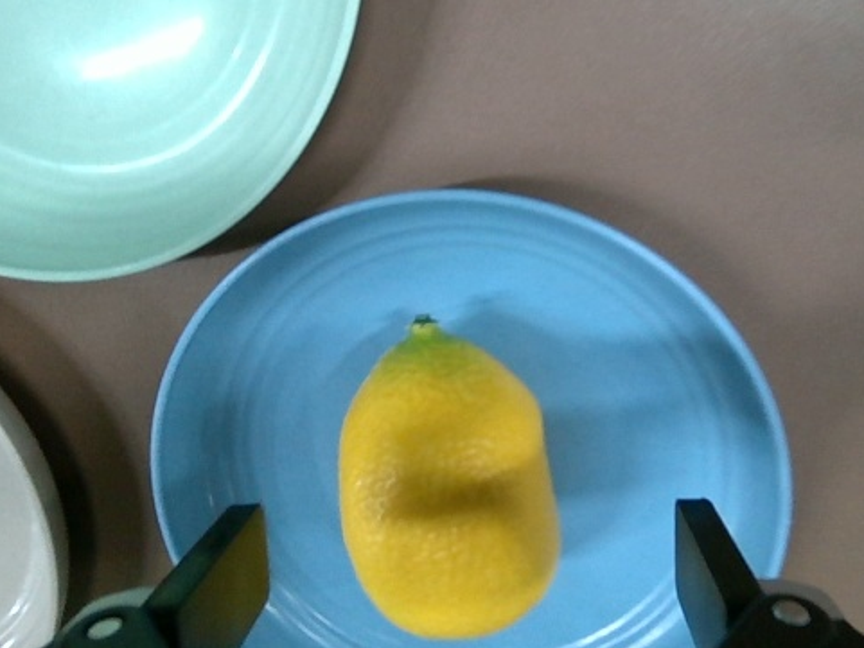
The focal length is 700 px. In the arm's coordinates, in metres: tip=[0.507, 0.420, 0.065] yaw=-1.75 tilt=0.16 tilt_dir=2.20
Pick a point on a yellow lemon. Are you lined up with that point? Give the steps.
Yellow lemon: pixel (451, 481)
Spot straight below the gripper: (475, 500)
Gap right in the picture ≈ -0.006 m
Gap up in the picture ≈ 0.004 m
Picture right, in the arm's axes = (cos(yaw), sin(yaw)) = (cos(-1.75), sin(-1.75)) = (-0.178, -0.984)
Picture up, in the arm's axes = (-sin(yaw), cos(yaw)) = (0.984, -0.178)
Move = gap right × picture right + gap up × picture up = -0.006 × (-0.178, -0.984) + 0.004 × (0.984, -0.178) = (0.005, 0.005) m
New position = tip + move = (0.507, 0.420) + (0.005, 0.005) = (0.512, 0.425) m
Length of the move = √(0.005² + 0.005²) = 0.007 m
Lined up (within 0.02 m)? 0.007 < 0.02, so yes
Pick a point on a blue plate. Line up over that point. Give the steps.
Blue plate: pixel (656, 365)
Spot straight below the gripper: (475, 500)
Gap right in the picture ≈ 0.047 m
Gap up in the picture ≈ 0.015 m
Picture right, in the arm's axes = (cos(yaw), sin(yaw)) = (cos(-1.75), sin(-1.75)) = (-0.178, -0.984)
Picture up, in the arm's axes = (-sin(yaw), cos(yaw)) = (0.984, -0.178)
Move = gap right × picture right + gap up × picture up = 0.047 × (-0.178, -0.984) + 0.015 × (0.984, -0.178) = (0.006, -0.049) m
New position = tip + move = (0.507, 0.420) + (0.006, -0.049) = (0.513, 0.371) m
Length of the move = √(0.006² + (-0.049)²) = 0.049 m
Lined up already (within 0.02 m)? 0.049 ≥ 0.02, so no
